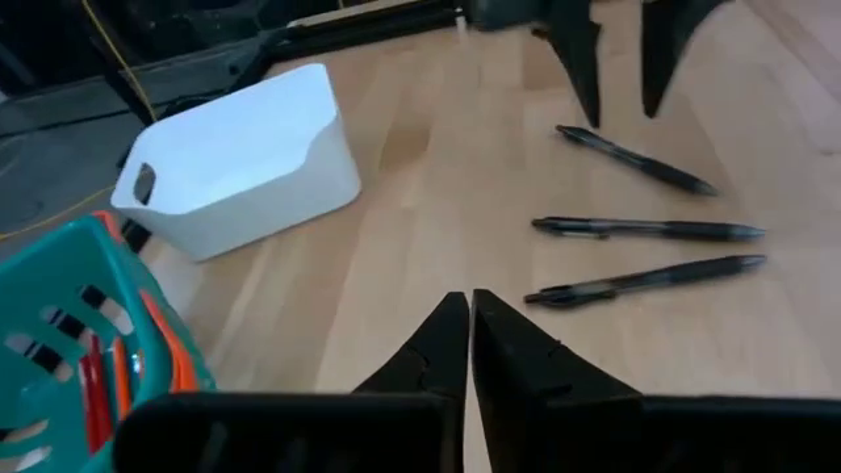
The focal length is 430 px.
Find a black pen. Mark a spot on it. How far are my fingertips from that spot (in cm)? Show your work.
Where the fingertips would meet: at (463, 315), depth ≈ 11.0 cm
Black pen: at (659, 170), depth ≈ 31.6 cm
Forward = object depth − fingertip depth = 31.6 − 11.0 = 20.6 cm
Right of the fingertips ≈ 16.5 cm
Down from the fingertips ≈ -7.2 cm
Total distance = √(forward² + right² + down²) = √(20.6² + 16.5² + (-7.2)²) = 27.4 cm
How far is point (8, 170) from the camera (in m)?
2.93
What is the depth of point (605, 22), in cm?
50.3
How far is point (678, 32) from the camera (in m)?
0.25
